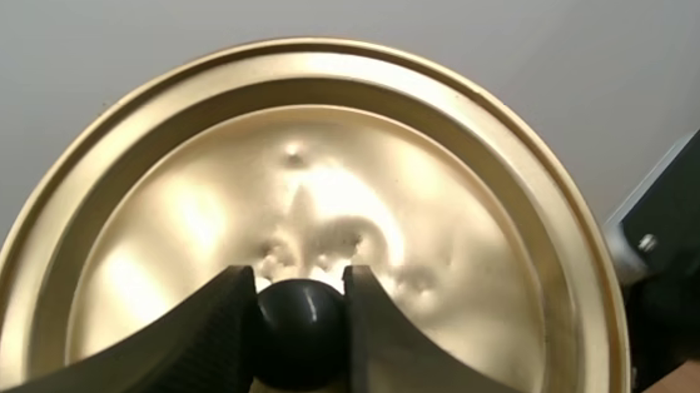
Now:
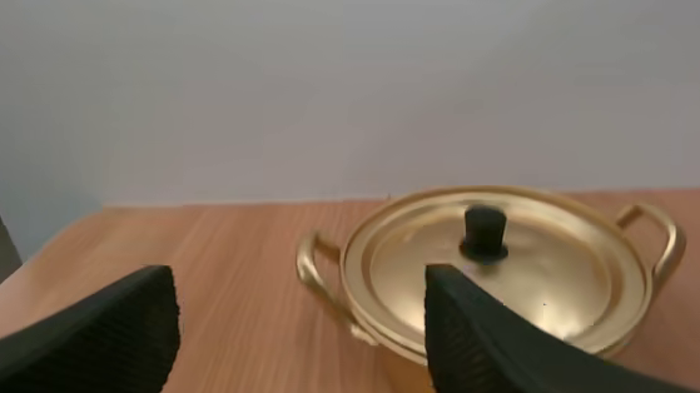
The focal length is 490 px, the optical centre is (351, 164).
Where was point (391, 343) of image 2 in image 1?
out of view
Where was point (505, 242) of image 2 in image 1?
out of view
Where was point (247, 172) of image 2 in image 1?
out of view
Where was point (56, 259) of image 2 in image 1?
out of view
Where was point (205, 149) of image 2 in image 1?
out of view
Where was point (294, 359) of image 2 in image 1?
out of view
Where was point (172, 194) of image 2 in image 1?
out of view
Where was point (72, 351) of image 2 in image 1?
on the gripper
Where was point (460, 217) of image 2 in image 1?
out of view
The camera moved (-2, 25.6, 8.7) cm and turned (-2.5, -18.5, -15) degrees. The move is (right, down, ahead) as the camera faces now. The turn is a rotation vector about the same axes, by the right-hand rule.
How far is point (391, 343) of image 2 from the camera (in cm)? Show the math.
In image 1: out of view, so can't triangulate
Depth by eye ~ 23.4 cm
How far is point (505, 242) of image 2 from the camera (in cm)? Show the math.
In image 1: out of view, so can't triangulate
Depth by eye ~ 27.9 cm
